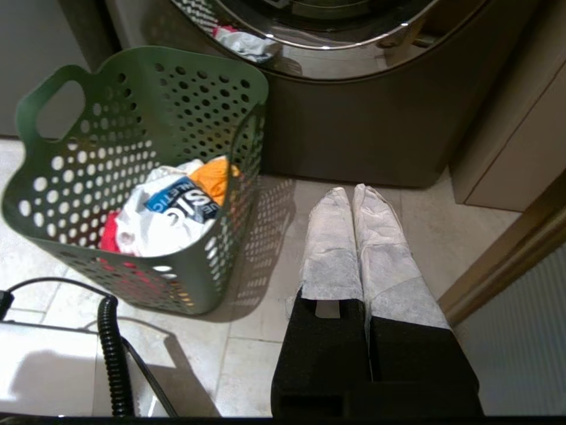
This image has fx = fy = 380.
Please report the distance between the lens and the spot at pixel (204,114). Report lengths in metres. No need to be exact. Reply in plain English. The depth of the spot at pixel (204,114) is 0.77 metres.
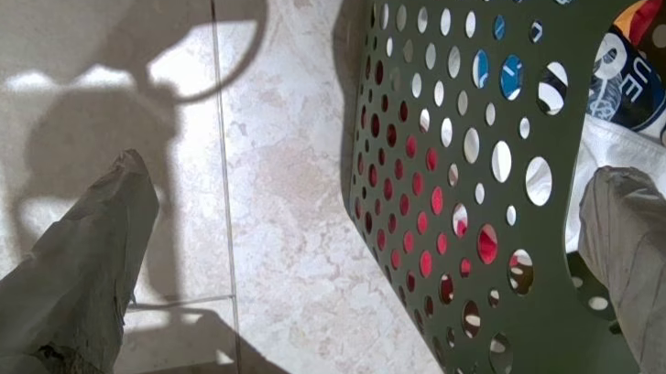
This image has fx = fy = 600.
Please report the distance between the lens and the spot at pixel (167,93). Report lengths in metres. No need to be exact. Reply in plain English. The depth of the spot at pixel (167,93) is 0.48 metres.
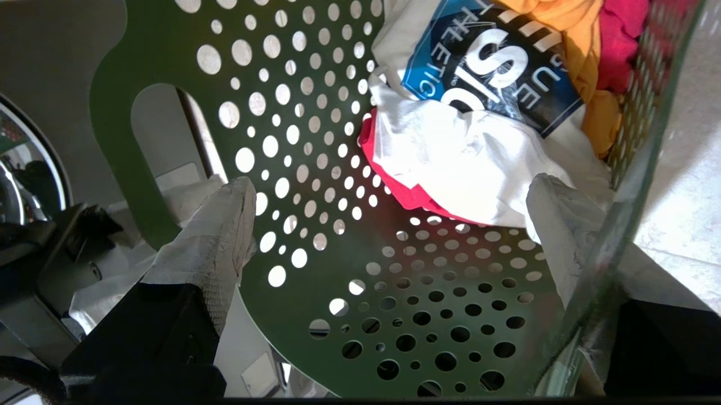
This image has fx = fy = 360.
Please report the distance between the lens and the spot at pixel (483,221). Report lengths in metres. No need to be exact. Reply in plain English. The depth of the spot at pixel (483,221) is 0.36 metres.
